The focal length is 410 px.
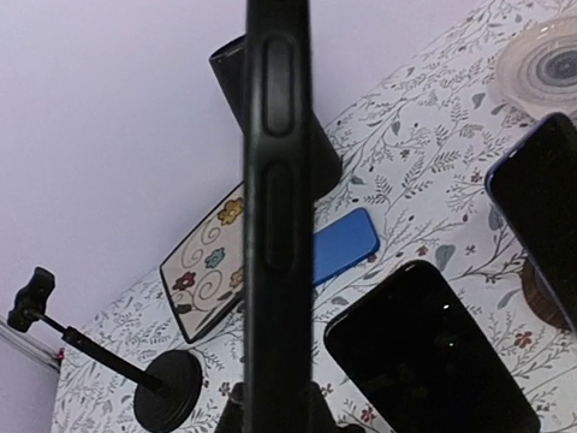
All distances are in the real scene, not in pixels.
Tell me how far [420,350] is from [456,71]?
452 millimetres

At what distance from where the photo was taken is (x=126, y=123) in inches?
22.27

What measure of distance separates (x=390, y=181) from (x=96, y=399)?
0.53 meters

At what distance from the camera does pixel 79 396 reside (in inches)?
22.75

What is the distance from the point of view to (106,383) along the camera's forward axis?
55.4 cm

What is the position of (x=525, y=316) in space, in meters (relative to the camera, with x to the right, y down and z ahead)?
(0.181, 0.079, 0.273)

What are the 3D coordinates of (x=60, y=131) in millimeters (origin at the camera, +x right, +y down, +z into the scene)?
(-343, -124, 544)

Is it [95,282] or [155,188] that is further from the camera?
[95,282]

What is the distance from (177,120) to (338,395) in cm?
44.2

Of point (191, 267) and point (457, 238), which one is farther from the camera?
point (191, 267)

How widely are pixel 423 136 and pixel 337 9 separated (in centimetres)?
24.0

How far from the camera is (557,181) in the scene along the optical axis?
205mm

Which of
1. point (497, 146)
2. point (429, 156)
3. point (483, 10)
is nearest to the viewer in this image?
point (497, 146)

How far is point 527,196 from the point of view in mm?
208

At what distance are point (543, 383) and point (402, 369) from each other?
0.13 m

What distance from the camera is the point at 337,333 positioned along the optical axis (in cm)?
20.6

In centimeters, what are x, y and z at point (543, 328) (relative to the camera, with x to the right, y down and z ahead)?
(18.9, 8.6, 25.8)

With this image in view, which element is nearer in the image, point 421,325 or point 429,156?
point 421,325

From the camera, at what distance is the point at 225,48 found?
44.8cm

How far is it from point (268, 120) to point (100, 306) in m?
0.77

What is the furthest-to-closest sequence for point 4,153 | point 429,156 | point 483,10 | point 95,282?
point 95,282, point 483,10, point 4,153, point 429,156

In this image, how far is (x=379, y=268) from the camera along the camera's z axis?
15.74 inches

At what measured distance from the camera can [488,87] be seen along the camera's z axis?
46.1 cm
